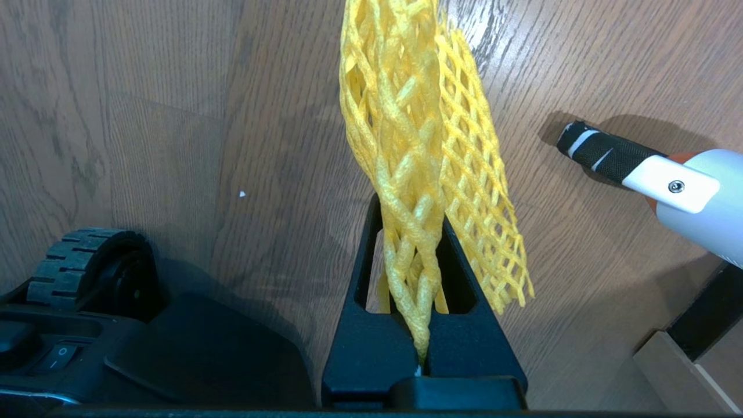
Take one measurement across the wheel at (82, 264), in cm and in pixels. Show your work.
Real size ≈ 6.3 cm
Edge pixels: (64, 236), (95, 284)
Apparent size = sqrt((95 - 64)^2 + (284 - 236)^2) = 57 px
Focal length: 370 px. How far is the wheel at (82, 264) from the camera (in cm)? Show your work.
Distance from the camera = focal length * real size / apparent size = 370 * 6.3 / 57 = 40.9 cm
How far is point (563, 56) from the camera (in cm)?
36.2
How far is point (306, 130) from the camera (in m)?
0.409
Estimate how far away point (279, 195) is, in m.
0.447
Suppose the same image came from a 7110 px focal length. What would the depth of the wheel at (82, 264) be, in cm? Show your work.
Distance from the camera = focal length * real size / apparent size = 7110 * 6.3 / 57 = 785.8 cm
